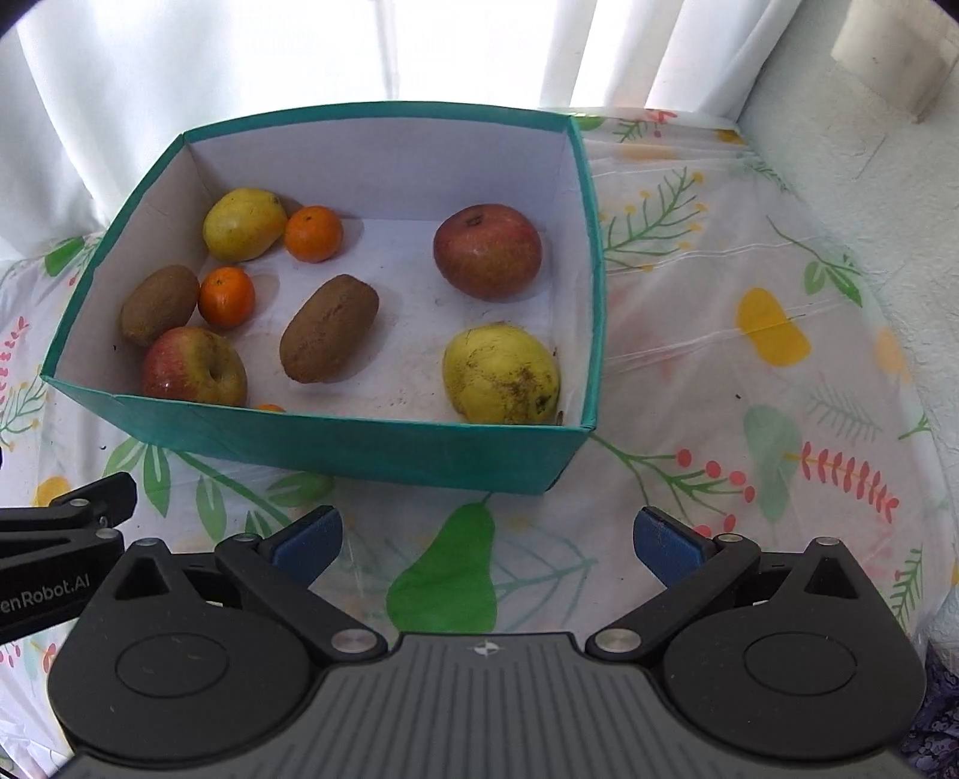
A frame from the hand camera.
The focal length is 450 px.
Prompt: Hey, how wide's the red apple near (486, 252)? I need it in centimeters. Number only.
Response: 6.5

Prompt: Give an estimate of the distance between the red apple near (486, 252) and the yellow pear near (500, 375). I need it in centimeters. Number only.
Response: 8.3

Prompt: Say which is more distant from the camera: the teal box near (359, 447) or the kiwi near (328, 328).
Response: kiwi

Prompt: I'm trying to tell which is farther from the camera, the floral cloth near (749, 360) or the yellow pear near (500, 375).
Response: floral cloth

